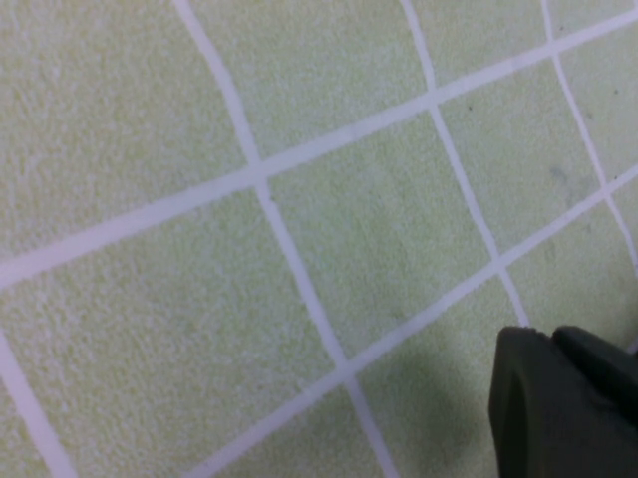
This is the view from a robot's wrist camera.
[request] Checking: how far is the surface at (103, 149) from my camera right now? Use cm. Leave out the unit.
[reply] 9.3
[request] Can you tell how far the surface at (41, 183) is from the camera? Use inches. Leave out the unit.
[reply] 3.5
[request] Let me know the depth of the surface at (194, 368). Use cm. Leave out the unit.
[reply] 9.7
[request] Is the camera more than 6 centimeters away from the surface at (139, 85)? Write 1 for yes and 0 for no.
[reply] 1
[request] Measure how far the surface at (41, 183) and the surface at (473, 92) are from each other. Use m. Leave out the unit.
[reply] 0.094
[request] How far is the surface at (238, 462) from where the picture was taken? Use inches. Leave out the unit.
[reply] 3.9
